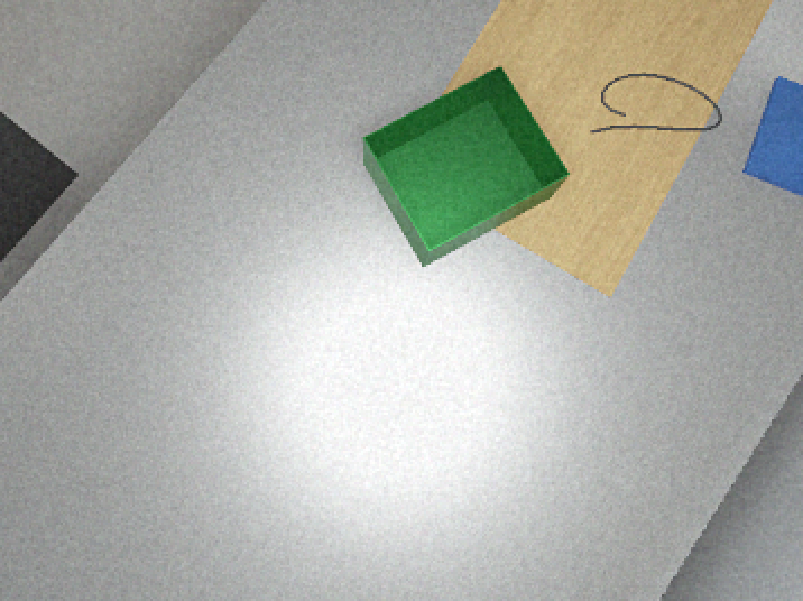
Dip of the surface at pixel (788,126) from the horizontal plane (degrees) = 0 deg
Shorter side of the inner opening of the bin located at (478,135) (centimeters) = 16.4 cm
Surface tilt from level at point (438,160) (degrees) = 0 deg
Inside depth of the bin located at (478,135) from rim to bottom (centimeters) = 11.0 cm
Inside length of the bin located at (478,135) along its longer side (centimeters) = 19.9 cm
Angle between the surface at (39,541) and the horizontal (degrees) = 0 deg
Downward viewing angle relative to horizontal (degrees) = 82 deg
